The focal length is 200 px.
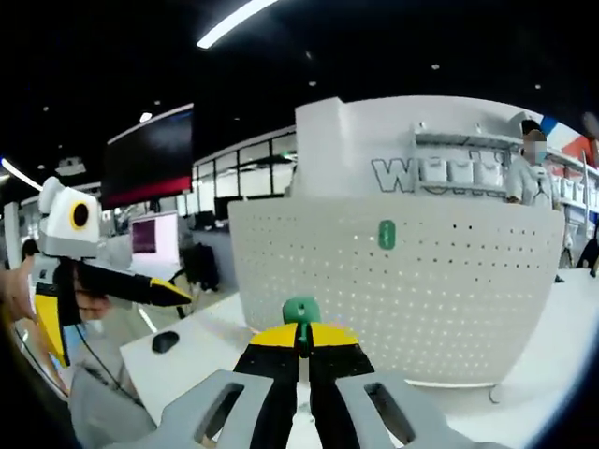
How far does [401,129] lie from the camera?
2.190 m

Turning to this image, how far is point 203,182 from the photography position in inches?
203.55

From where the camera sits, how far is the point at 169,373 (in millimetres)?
304

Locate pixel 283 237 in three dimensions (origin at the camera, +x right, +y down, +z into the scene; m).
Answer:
(-0.039, 0.011, 0.389)

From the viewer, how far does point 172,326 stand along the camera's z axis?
0.493 metres

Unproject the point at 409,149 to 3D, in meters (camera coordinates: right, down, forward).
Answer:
(1.416, -1.101, 2.208)

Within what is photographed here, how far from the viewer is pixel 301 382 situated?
33.5cm

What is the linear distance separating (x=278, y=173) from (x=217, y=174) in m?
2.110

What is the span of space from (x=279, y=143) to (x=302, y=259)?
3863 mm

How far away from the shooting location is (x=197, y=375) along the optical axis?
1.063 ft

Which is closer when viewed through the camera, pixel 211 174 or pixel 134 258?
pixel 134 258

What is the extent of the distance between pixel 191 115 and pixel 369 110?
2621 millimetres

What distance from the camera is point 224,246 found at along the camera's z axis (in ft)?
7.836

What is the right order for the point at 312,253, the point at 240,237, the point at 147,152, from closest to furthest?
the point at 312,253
the point at 240,237
the point at 147,152

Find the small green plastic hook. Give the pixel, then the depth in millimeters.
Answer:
(301, 311), 125 millimeters

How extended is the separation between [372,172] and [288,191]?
121.5cm

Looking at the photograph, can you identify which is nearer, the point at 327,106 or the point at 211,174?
the point at 327,106

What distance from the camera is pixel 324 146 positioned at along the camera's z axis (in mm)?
2580

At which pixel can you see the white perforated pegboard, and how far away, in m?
(393,281), 0.284 m
